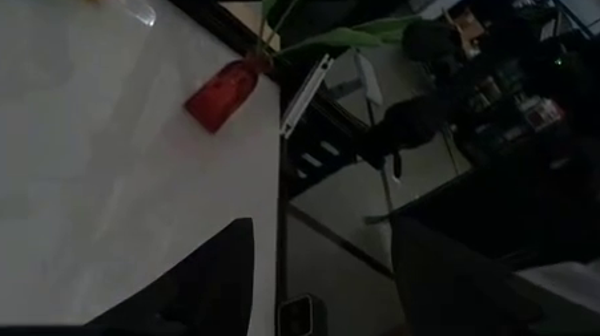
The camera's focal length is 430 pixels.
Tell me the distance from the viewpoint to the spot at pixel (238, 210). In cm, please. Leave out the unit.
49.4

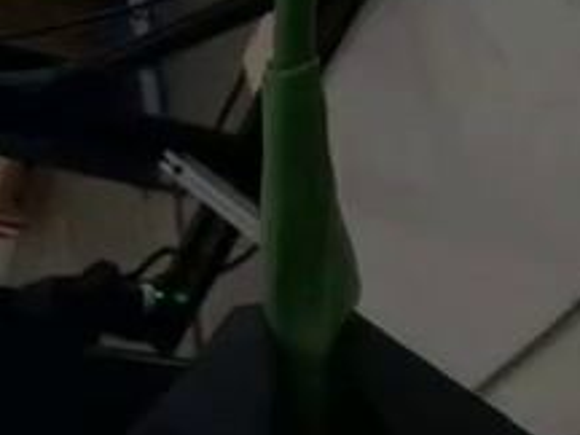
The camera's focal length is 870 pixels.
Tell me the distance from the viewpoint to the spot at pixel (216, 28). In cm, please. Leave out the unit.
71.7

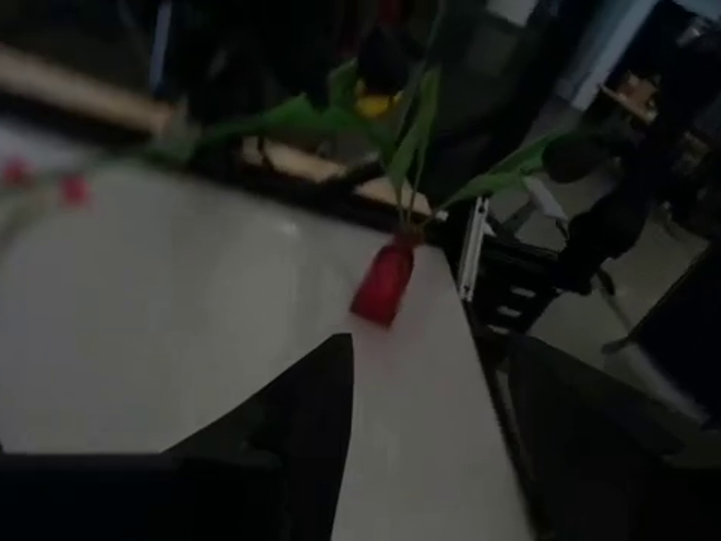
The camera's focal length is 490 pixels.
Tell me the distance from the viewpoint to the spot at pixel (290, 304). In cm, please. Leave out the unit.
52.9

